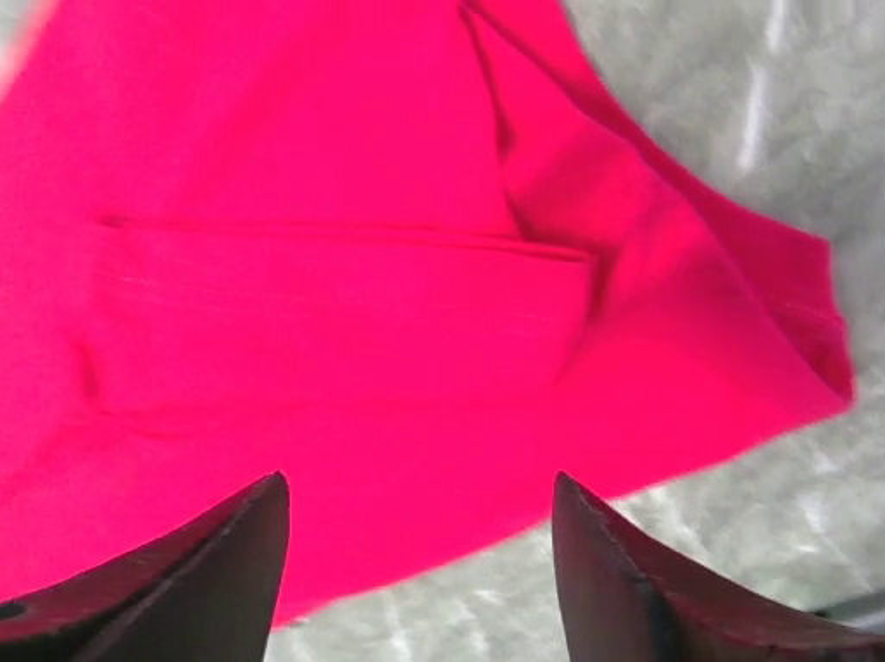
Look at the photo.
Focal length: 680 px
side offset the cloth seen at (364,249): 21 mm left
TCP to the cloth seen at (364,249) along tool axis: 104 mm
